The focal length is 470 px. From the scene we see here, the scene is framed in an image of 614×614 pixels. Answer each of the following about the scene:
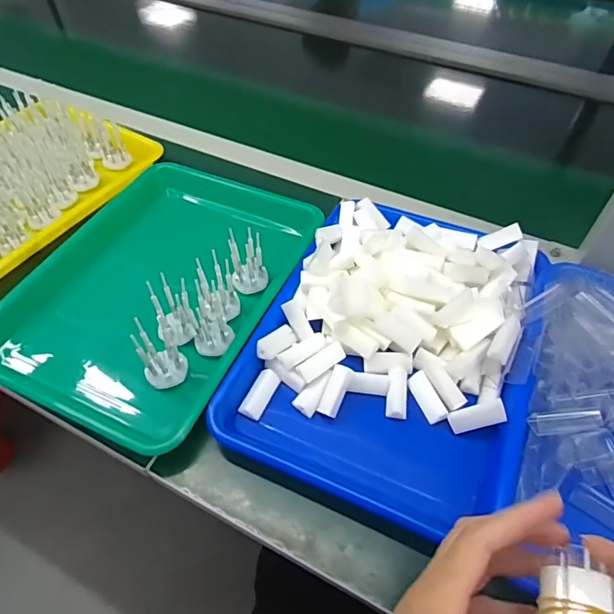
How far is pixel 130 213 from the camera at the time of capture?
0.57m

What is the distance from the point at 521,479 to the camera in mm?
378

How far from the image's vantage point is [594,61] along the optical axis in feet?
3.64

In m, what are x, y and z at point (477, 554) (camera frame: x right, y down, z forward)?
(0.087, 0.126, 0.237)

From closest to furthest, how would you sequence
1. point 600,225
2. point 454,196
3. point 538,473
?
1. point 538,473
2. point 600,225
3. point 454,196

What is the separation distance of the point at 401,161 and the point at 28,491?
45.43 inches

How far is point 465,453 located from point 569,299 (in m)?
0.18

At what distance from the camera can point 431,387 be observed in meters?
0.42

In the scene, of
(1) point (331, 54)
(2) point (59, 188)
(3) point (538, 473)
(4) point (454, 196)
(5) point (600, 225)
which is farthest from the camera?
(1) point (331, 54)

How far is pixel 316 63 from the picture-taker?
1619mm

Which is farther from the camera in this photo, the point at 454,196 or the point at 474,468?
the point at 454,196

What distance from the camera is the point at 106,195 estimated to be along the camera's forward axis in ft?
1.95

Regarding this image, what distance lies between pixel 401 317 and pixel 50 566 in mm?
1027

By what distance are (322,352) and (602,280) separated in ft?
0.98

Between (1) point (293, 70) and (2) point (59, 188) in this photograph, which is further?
(1) point (293, 70)

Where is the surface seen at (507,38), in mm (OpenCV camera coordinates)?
(519, -697, 1201)

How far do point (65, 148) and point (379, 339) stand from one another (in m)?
0.50

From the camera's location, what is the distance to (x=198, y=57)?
77.99 inches

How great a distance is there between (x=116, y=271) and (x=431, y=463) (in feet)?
1.31

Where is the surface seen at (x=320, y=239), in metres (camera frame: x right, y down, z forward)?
(0.014, -0.072, 0.495)

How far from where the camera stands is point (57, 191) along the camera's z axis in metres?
0.59

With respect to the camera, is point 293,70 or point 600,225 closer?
point 600,225

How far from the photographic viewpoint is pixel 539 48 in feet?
3.85
